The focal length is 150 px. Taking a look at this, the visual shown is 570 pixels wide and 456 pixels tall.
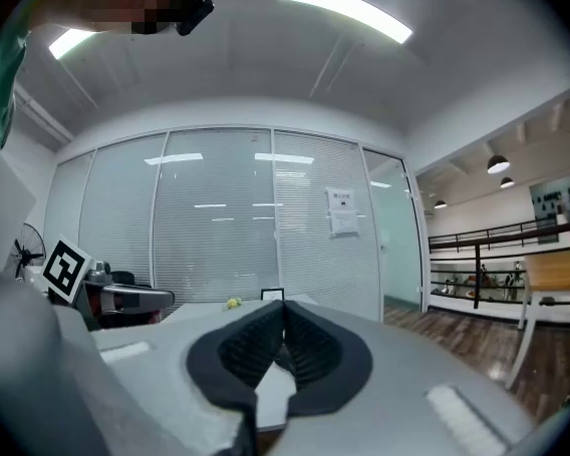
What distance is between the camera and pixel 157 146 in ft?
3.780

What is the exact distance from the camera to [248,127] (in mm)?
1361

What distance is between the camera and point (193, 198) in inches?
46.56

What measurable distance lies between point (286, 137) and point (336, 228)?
1.074 metres

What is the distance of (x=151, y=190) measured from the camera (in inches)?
43.40

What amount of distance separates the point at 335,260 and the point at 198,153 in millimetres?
1668

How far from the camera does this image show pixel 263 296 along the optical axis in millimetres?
938

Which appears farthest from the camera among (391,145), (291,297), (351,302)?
(391,145)

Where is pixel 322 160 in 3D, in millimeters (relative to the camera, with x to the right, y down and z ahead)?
(402, -717, 1502)

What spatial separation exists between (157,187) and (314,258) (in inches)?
62.83

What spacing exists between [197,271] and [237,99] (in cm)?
189.4

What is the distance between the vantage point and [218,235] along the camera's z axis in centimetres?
119.4

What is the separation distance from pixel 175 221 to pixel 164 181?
0.412 m

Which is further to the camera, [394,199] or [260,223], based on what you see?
[394,199]

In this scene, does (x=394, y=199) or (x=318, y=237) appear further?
(x=394, y=199)

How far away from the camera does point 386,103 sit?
197.8cm

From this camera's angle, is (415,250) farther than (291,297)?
Yes

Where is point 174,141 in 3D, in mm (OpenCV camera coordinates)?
(-1127, -872, 1199)

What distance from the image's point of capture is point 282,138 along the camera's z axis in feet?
4.727

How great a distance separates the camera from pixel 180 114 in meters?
1.248

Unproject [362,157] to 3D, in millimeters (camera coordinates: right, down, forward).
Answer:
(958, -863, 1636)

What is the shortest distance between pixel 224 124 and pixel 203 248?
4.083ft

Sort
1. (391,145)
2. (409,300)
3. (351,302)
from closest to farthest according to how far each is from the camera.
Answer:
(351,302) < (409,300) < (391,145)
